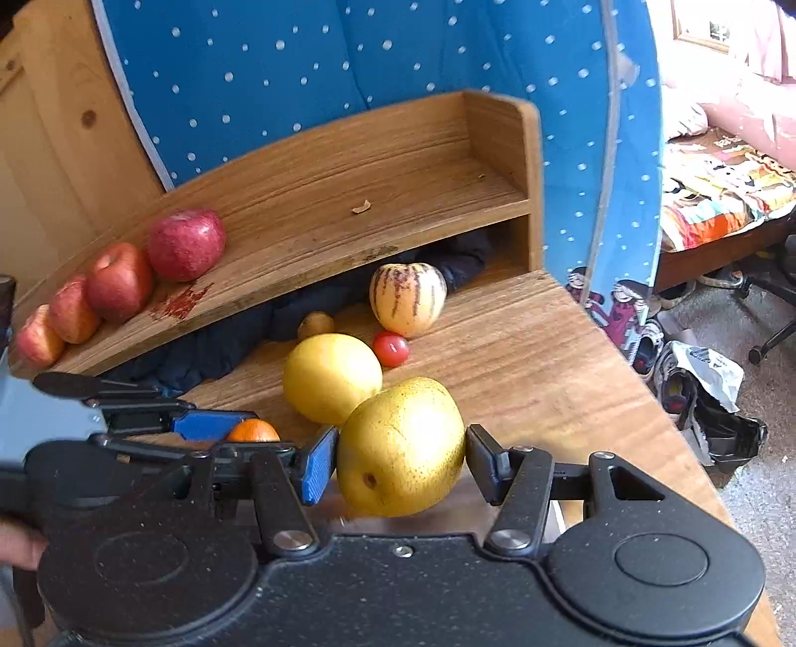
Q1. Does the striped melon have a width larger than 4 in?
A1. No

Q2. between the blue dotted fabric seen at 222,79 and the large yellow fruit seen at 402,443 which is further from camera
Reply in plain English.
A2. From the camera's viewpoint, the farther of the blue dotted fabric seen at 222,79 and the large yellow fruit seen at 402,443 is the blue dotted fabric.

